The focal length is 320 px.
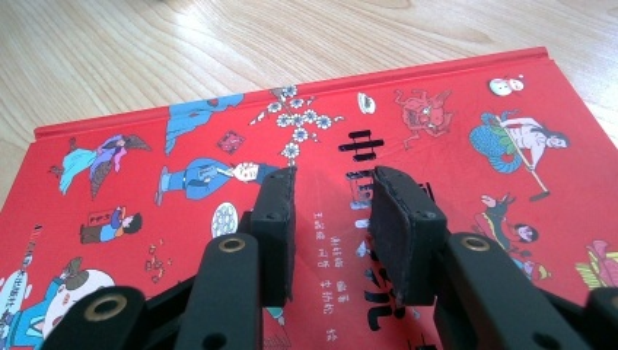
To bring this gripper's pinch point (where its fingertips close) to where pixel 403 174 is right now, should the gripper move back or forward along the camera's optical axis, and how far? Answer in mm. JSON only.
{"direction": "back", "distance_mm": 22}

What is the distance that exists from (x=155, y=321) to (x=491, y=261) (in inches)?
2.64

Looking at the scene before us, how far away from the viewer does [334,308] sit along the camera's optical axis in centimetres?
9.9

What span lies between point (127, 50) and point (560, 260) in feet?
0.792

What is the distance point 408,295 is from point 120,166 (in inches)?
5.06

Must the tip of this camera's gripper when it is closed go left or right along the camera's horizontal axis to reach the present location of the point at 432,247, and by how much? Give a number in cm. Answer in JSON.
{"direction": "right", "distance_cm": 1.8}

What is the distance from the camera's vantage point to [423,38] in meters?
0.170

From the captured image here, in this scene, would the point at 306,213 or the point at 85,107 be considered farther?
the point at 85,107

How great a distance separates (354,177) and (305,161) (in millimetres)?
21

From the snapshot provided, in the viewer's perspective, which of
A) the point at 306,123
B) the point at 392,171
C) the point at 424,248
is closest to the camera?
the point at 424,248

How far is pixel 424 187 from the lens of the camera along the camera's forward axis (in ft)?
0.380

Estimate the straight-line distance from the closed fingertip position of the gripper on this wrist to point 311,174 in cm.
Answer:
1.6

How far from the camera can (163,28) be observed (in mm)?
205

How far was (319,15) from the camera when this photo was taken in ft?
0.628

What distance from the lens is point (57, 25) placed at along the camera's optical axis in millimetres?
223

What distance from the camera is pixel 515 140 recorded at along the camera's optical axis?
4.75 inches

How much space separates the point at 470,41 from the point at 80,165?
200 mm

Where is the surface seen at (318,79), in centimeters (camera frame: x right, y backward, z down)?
(0.5, -16.5, -4.9)

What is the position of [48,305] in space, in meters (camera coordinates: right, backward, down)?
(-0.092, -0.111, 0.046)

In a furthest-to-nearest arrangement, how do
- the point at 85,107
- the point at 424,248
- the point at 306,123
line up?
the point at 85,107, the point at 306,123, the point at 424,248

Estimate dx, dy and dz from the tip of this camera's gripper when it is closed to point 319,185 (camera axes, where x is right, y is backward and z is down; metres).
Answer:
(-0.004, -0.009, -0.002)

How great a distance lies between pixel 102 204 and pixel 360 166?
106mm

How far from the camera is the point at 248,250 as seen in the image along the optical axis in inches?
2.62

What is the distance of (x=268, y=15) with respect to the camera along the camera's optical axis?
0.198 m

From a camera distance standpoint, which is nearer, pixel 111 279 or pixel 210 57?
pixel 111 279

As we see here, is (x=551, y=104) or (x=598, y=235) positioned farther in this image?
(x=551, y=104)

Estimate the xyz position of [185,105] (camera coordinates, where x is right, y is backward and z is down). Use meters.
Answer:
(-0.059, -0.152, -0.033)
